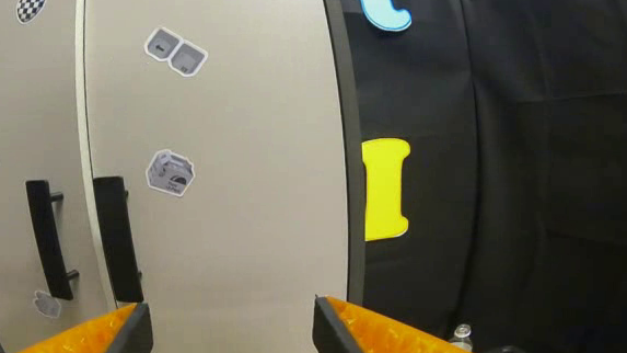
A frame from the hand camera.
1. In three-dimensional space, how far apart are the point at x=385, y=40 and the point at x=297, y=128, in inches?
31.5
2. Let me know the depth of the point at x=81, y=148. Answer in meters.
0.295
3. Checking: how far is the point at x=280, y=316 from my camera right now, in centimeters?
36.2
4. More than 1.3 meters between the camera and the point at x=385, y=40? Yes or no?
No.
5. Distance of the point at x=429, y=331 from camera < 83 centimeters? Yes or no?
No.
